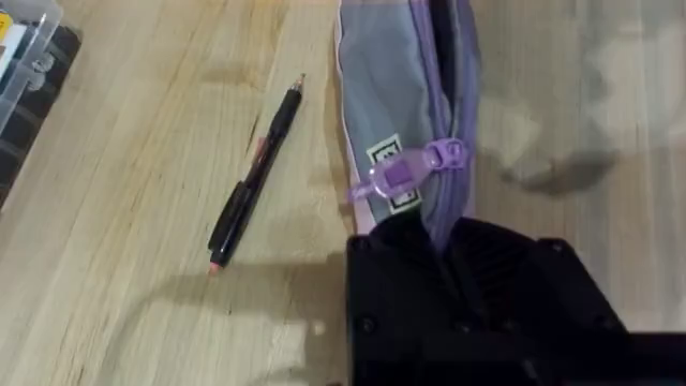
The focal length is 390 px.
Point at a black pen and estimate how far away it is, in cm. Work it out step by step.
Location: (255, 177)
Opposite edges: (212, 265), (300, 77)
Size in the image = √((300 − 212)² + (265 − 77)²) = 208 px
Actual size ≈ 14.3 cm
Distance = focal length × actual size ÷ size in the image = 390 × 14.3 ÷ 208 = 26.8 cm
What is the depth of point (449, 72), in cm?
18.2
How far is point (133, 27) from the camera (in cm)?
28.9
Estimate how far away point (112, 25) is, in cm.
28.8
